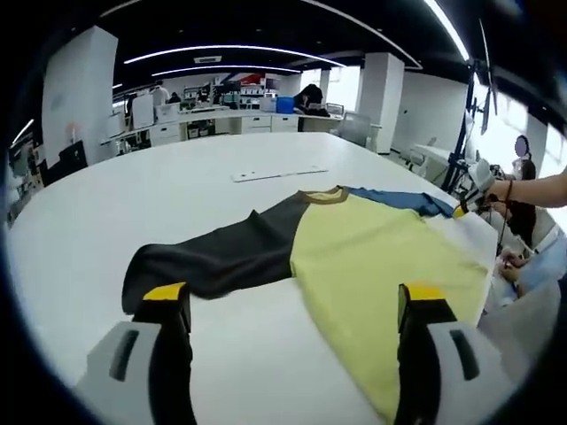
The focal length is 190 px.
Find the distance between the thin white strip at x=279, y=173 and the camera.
The range from the camera to the thin white strip at x=279, y=173 is 51.0 cm.

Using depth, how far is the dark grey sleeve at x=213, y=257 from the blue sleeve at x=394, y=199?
Between the dark grey sleeve at x=213, y=257 and the blue sleeve at x=394, y=199, the distance is 44.6 cm.

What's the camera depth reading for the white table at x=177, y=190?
In this image, the depth of the white table at x=177, y=190 is roughly 39.8 cm.

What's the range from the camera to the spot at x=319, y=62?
The photo places the spot at x=319, y=62 at a depth of 501.1 cm.

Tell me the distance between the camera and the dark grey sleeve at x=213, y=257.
The dark grey sleeve at x=213, y=257 is at a depth of 23.8 cm.

